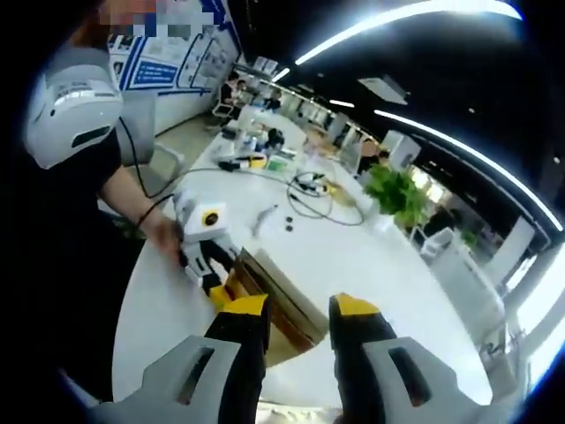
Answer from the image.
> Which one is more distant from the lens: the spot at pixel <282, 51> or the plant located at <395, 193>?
That would be the spot at pixel <282, 51>.
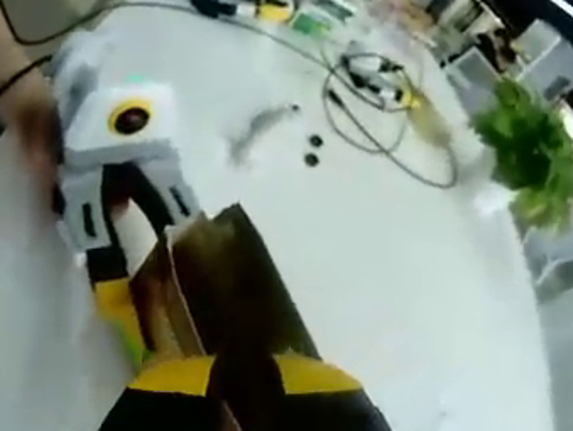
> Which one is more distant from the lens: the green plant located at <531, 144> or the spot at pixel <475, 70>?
That would be the spot at pixel <475, 70>.
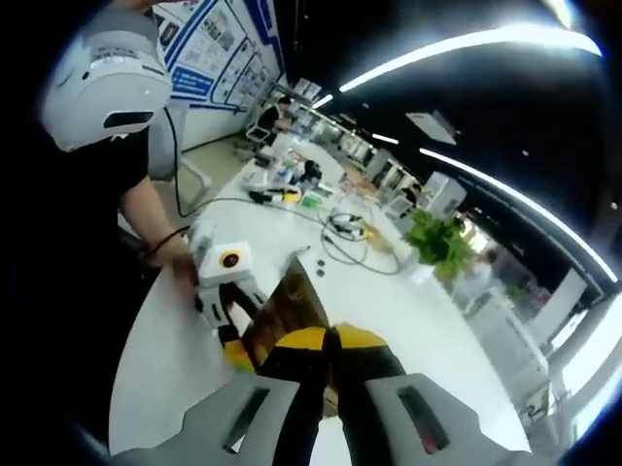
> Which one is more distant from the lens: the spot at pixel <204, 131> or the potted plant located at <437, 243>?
That would be the spot at pixel <204, 131>.
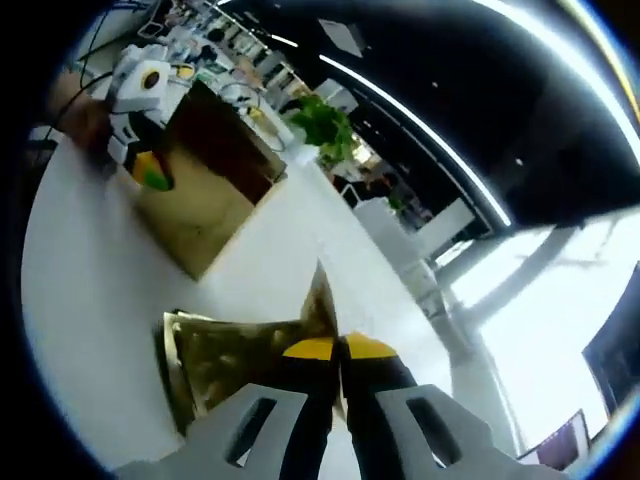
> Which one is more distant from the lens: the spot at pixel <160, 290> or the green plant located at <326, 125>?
That would be the green plant located at <326, 125>.
